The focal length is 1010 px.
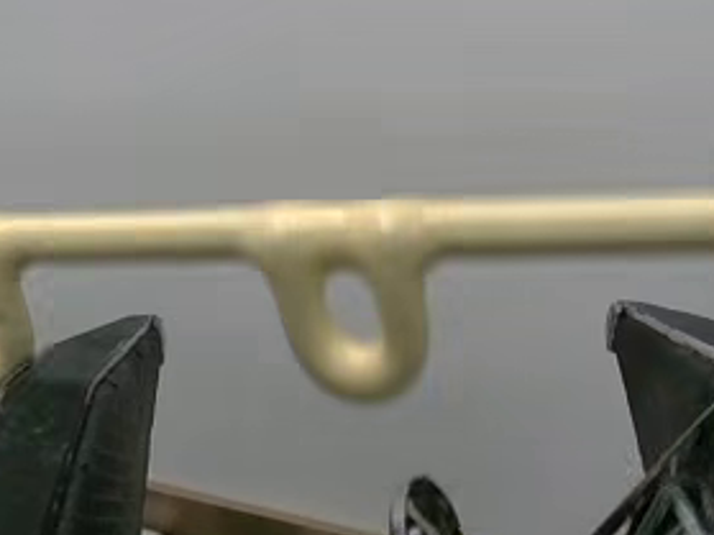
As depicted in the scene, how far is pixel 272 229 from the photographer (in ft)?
0.277

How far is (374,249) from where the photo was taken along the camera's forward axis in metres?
0.082

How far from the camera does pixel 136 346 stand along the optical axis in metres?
0.090

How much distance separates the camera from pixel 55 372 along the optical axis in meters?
0.082

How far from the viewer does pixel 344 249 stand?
0.272 feet
